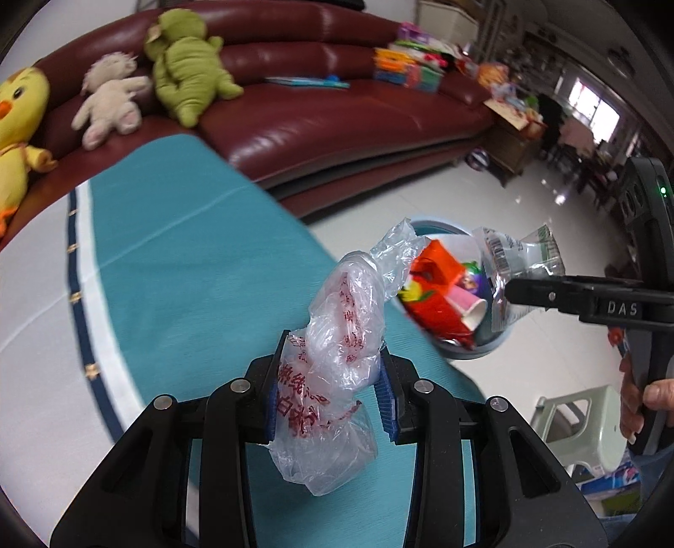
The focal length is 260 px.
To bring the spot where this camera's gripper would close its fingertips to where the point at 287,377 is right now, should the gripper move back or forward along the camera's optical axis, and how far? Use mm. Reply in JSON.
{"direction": "back", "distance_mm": 46}

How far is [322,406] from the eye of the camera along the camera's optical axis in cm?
7.9

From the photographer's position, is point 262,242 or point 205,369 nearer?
point 205,369

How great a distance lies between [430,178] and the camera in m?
1.315

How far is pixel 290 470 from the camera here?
0.081 metres

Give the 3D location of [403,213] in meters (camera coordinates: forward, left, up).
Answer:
(1.078, -0.320, 0.266)

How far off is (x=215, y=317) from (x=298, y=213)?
61.9 centimetres

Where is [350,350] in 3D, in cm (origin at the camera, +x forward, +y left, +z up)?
(8.4, -0.7, -2.5)

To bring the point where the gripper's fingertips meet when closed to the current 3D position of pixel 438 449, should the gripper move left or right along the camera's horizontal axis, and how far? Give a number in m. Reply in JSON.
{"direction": "right", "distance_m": 0.026}

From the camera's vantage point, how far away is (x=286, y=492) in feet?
0.400

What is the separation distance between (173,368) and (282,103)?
747 mm

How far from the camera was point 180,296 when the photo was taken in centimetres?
19.3

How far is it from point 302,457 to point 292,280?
153mm

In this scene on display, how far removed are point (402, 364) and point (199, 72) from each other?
2.800 ft

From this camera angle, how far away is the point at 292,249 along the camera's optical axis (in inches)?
9.27

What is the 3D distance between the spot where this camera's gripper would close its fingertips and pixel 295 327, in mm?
68

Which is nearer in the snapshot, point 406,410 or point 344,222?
point 406,410

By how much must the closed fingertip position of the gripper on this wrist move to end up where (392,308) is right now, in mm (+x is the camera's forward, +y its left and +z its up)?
(89, -55, 5)

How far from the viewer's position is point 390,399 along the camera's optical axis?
74 millimetres

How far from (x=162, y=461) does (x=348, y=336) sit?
6.9 centimetres

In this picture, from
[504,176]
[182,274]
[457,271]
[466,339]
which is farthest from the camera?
[504,176]

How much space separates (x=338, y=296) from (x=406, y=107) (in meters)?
1.074

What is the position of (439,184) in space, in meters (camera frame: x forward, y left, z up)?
(1.300, -0.611, 0.507)

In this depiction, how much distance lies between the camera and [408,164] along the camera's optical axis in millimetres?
971

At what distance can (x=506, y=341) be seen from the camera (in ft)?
2.539

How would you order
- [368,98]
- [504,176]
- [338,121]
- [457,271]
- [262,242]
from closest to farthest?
[262,242] → [457,271] → [338,121] → [368,98] → [504,176]
